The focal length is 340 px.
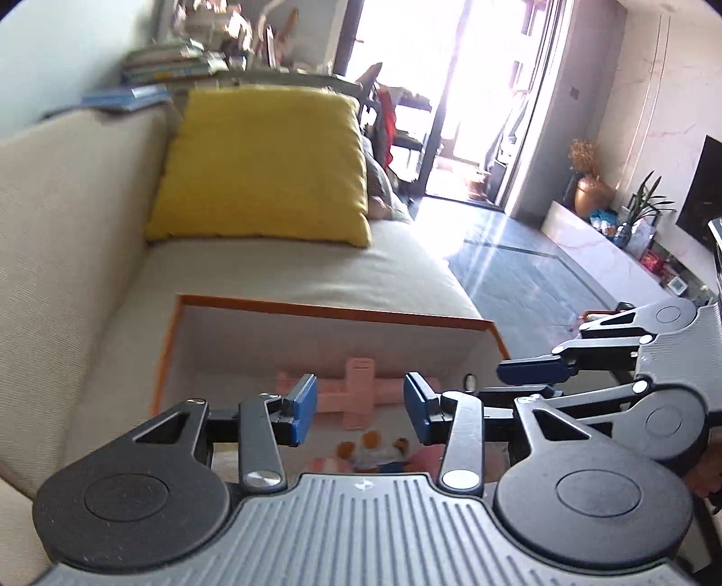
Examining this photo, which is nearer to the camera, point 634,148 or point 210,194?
point 210,194

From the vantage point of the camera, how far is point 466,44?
192.4cm

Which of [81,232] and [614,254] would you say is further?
[614,254]

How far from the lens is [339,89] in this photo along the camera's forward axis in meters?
0.892

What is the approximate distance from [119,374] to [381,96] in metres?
1.583

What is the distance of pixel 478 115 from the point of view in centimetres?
255.5

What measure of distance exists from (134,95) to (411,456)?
2.573ft

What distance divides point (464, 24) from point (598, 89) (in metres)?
1.241

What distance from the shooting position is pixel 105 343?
1.066 ft

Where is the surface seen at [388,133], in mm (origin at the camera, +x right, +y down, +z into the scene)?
(107, -798, 1463)

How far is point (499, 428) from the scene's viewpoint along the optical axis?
91 millimetres

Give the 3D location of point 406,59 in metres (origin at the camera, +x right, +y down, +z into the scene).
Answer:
(0.292, -1.743, 1.957)

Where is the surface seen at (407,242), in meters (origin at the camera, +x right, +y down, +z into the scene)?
(0.088, -0.126, 0.707)

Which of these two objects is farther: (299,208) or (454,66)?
(454,66)

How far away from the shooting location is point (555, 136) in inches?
84.13

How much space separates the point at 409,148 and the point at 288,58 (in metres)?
0.978

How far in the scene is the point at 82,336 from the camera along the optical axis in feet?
1.050

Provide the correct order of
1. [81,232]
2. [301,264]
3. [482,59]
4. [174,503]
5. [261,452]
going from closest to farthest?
[174,503], [261,452], [81,232], [301,264], [482,59]

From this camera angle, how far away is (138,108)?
50.1 cm

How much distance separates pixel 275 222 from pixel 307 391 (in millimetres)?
548

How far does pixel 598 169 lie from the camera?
201.3 cm

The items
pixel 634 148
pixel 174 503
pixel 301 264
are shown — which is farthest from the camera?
pixel 634 148

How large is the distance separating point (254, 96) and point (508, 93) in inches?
106.39
